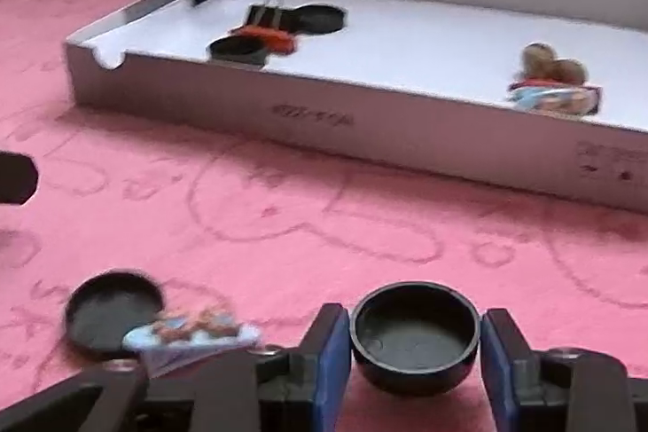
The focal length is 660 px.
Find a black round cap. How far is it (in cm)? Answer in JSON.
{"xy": [415, 334], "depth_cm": 15.7}
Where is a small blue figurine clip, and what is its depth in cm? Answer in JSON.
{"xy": [191, 336], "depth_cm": 17.2}
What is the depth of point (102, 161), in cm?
26.9
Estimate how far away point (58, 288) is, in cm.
19.9
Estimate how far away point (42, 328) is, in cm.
18.2
